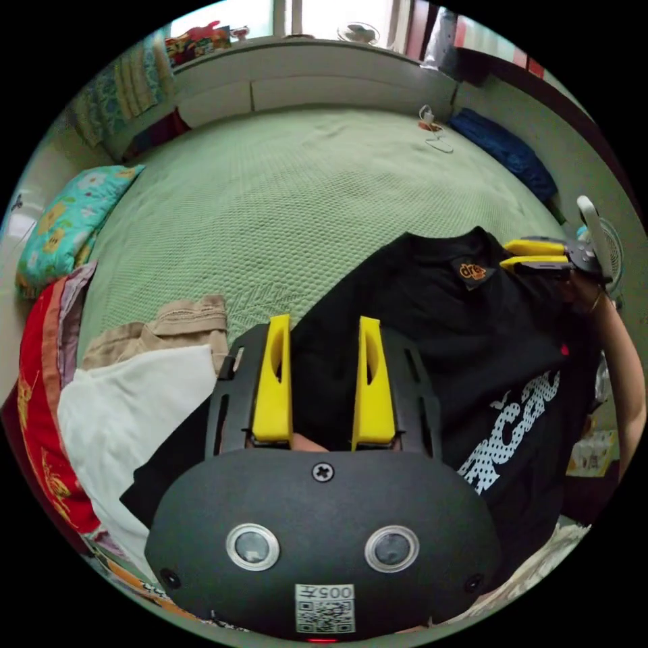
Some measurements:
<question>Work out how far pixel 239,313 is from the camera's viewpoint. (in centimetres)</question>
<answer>Its depth is about 19.0cm.</answer>
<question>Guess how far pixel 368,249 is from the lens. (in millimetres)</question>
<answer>It's about 224mm away.</answer>
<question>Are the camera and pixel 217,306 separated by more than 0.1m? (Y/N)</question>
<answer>Y</answer>
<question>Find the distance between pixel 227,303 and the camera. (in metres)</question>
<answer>Somewhere near 0.192m.</answer>
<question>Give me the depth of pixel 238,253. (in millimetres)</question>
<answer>It's roughly 214mm from the lens.</answer>
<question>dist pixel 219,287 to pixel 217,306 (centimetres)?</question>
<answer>3.1cm</answer>
